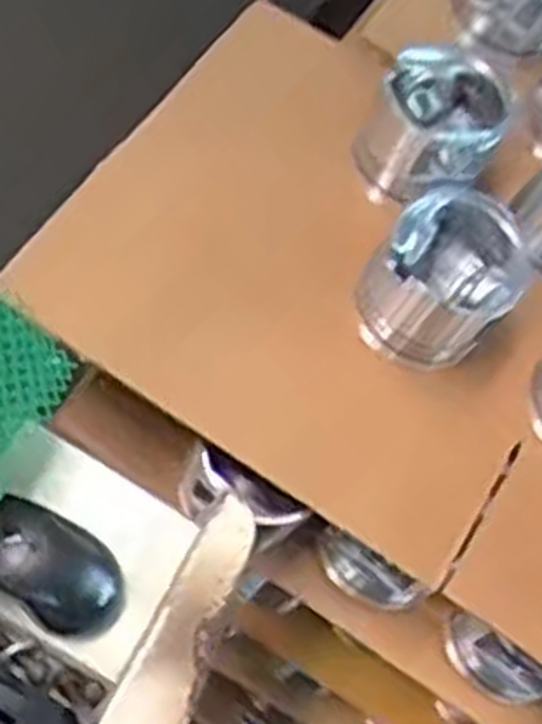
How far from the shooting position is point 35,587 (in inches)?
25.14

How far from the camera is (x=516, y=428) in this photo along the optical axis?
95.6 centimetres

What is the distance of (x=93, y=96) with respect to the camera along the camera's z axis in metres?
1.82

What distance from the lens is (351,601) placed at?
0.94 meters

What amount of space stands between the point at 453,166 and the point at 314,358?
195 millimetres

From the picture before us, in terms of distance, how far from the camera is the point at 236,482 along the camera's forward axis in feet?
2.86

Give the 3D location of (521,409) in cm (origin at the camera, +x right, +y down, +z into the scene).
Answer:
(20.3, 4.0, 94.7)

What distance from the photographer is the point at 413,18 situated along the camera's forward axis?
1112mm

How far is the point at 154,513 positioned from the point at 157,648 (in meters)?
0.09

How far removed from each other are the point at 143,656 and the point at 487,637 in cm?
33.4

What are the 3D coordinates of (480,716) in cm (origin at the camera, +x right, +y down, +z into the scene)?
(17.3, 29.3, 93.6)

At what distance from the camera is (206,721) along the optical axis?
1312 mm

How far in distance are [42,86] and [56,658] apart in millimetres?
1379

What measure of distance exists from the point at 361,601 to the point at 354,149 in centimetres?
38.8

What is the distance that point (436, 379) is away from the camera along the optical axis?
975 millimetres

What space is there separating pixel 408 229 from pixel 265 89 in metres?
0.23

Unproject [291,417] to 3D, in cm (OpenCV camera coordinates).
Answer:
(1.9, 5.2, 104.5)

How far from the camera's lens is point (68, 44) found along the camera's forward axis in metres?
1.78
